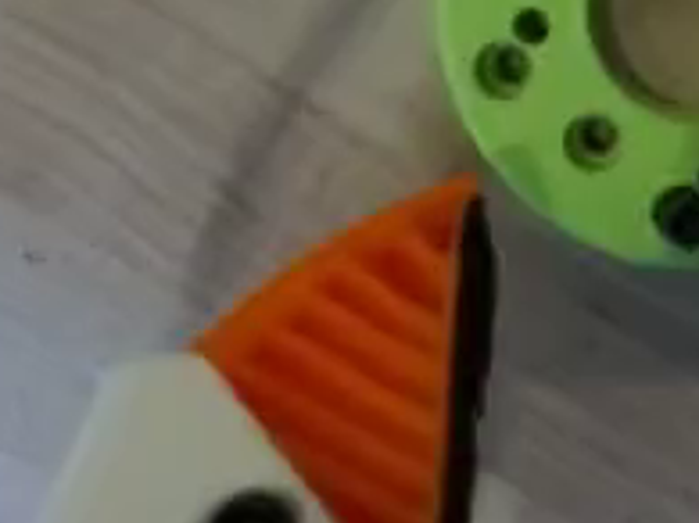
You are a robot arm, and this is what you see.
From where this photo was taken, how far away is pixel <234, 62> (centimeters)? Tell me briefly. Roughly 25 centimetres from the viewpoint.
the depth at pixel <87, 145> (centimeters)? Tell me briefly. Estimated at 26 centimetres.
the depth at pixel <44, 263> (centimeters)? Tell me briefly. 26 centimetres, roughly.
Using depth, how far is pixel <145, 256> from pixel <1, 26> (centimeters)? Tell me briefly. About 5 centimetres, straight-line.
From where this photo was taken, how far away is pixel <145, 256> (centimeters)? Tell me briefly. Depth: 26 centimetres.
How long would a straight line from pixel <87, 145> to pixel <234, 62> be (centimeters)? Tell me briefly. They're about 3 centimetres apart.
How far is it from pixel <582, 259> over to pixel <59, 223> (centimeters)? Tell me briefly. ~10 centimetres
